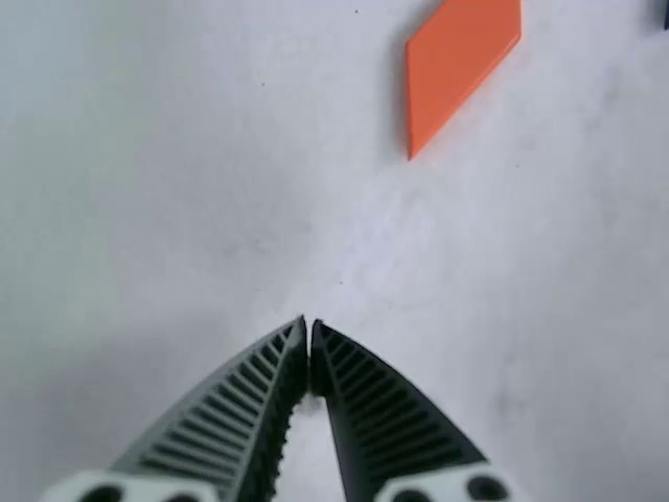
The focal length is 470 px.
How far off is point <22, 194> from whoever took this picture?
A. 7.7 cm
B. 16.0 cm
B. 16.0 cm
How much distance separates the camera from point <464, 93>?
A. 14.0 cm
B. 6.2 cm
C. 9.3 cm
A. 14.0 cm
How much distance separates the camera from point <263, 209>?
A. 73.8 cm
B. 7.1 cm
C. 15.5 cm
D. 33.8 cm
C. 15.5 cm
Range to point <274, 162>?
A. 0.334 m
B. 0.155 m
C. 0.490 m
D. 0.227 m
B. 0.155 m
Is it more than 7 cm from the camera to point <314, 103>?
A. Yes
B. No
A. Yes
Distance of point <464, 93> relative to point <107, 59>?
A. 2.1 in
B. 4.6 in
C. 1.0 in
B. 4.6 in
